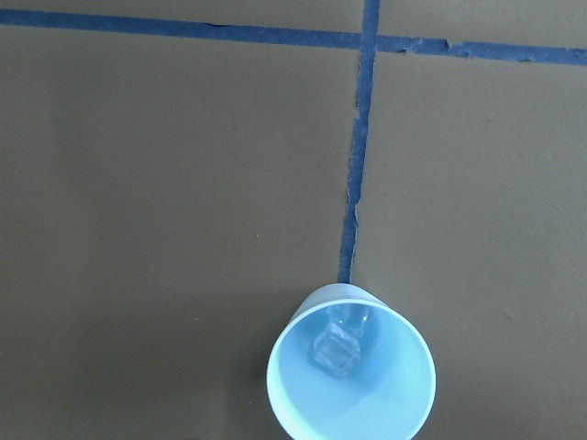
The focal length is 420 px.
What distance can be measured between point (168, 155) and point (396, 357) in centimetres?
18.6

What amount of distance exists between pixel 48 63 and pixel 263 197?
6.46 inches

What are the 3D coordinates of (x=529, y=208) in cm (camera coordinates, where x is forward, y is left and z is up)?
(26.7, -14.8, 0.6)

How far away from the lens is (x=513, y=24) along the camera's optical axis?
0.259m

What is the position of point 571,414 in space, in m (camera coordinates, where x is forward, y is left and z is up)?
(0.274, -0.180, -0.128)

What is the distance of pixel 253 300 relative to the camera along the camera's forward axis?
27.8 centimetres

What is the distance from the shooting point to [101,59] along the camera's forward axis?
0.272 meters

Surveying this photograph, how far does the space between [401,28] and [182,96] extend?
0.472 feet

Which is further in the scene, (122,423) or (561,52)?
(122,423)

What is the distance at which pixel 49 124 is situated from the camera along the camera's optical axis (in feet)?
0.906

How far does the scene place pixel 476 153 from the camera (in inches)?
10.47

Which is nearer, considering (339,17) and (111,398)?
(339,17)

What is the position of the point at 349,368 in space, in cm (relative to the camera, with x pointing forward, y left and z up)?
(26.6, -3.5, -9.4)

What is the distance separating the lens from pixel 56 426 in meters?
0.290

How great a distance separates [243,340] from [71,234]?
0.134 metres

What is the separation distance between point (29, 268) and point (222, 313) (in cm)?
13.3

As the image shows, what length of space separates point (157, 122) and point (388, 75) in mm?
150

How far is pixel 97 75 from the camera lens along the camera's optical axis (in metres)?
0.273

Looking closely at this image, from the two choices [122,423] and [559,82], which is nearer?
[559,82]

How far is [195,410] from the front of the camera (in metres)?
0.285

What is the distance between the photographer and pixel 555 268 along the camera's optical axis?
0.269m
